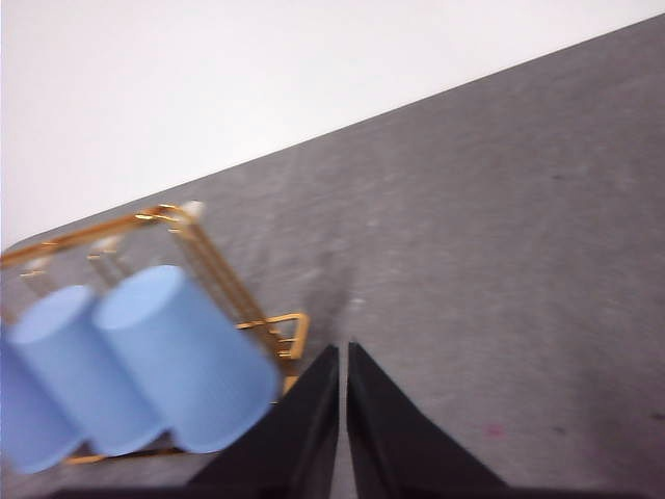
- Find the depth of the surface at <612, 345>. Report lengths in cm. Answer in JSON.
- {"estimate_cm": 29.5}
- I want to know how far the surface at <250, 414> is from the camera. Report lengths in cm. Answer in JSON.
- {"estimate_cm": 30.7}
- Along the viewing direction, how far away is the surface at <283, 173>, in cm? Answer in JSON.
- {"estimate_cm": 69.7}
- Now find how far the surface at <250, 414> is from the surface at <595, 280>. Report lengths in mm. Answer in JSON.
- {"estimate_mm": 257}
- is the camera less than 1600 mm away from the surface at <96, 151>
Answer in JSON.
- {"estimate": true}
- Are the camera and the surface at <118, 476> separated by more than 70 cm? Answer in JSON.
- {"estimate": false}
